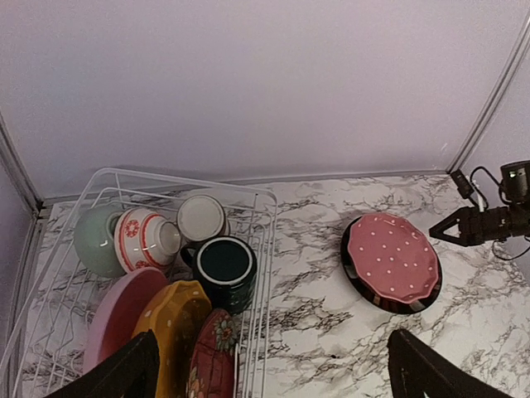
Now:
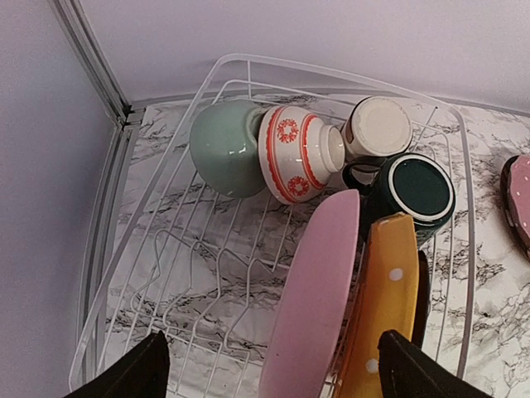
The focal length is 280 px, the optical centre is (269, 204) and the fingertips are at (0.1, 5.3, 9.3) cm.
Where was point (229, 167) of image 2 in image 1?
[97, 255]
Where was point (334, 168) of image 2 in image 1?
[167, 253]
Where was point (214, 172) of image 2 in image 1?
[88, 260]
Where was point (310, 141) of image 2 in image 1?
[148, 235]
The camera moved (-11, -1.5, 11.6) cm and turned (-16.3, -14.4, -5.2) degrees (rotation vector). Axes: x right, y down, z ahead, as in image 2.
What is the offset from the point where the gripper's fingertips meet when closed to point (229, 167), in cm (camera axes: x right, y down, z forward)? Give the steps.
Same point in image 1: (97, 255)
Lens distortion: too large to triangulate
Depth by eye: about 27.9 cm
Right of the camera: about -4.1 cm
Down from the camera: about -3.8 cm
Offset = (right, down, depth) - fingertips = (-4.1, -3.8, 27.9) - (0.1, 5.3, 9.3) = (-4.2, -9.1, 18.6) cm
If I closed now, would that point be between the fingertips? no
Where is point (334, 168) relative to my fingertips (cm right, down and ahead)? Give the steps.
Same point in image 1: (167, 253)
Lens distortion: too large to triangulate
Depth by eye: about 27.7 cm
Right of the camera: about 6.6 cm
Down from the camera: about -3.7 cm
Offset = (right, down, depth) - fingertips = (6.6, -3.7, 27.7) - (0.1, 5.3, 9.3) = (6.5, -9.0, 18.4) cm
If I closed now, would that point be between the fingertips? no
